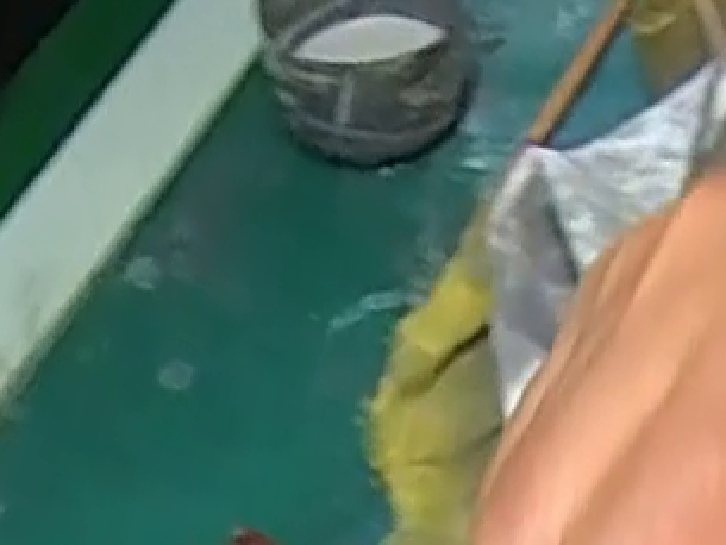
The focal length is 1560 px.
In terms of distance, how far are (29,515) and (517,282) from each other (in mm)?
158

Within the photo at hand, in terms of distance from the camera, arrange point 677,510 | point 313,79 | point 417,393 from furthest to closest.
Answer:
1. point 313,79
2. point 417,393
3. point 677,510

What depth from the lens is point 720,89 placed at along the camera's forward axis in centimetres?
50.7

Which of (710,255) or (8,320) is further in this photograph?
(8,320)

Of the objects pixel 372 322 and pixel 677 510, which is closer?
pixel 677 510

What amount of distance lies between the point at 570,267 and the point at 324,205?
0.335 ft

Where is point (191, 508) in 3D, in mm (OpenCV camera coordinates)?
(-49, 68, 452)

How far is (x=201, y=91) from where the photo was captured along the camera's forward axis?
61.0 centimetres

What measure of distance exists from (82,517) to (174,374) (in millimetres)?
54

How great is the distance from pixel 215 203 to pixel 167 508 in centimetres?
11.9

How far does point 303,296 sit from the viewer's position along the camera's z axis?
50.0 cm

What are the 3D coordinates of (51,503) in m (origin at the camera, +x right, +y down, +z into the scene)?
(-0.091, 0.068, 0.461)

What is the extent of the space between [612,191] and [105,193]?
183 mm

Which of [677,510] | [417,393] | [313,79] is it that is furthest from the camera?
[313,79]

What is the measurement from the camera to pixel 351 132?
510 millimetres

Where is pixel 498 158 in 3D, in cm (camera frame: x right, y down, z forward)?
(4.5, -3.8, 52.0)

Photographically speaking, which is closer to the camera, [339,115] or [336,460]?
[336,460]

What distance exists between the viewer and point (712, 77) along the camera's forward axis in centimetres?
48.9

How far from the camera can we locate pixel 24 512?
18.13 inches

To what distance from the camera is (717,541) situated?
6.56 inches

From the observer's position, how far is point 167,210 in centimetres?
52.8

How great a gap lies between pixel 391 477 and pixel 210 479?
5.7cm

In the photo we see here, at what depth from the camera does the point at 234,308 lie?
19.70 inches
